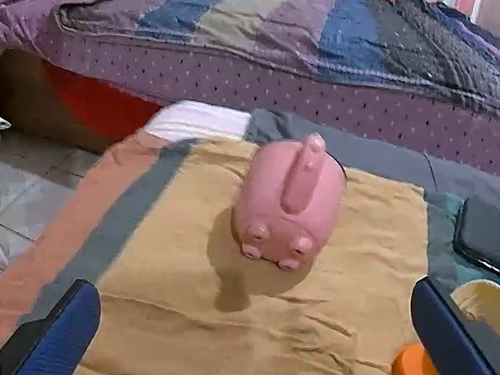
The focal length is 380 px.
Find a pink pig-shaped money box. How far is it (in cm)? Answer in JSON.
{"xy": [285, 208], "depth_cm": 24.1}
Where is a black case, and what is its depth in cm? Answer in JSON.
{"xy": [492, 239], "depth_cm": 29.7}
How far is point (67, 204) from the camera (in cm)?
28.8
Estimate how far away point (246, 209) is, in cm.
25.7
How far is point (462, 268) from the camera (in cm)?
28.7
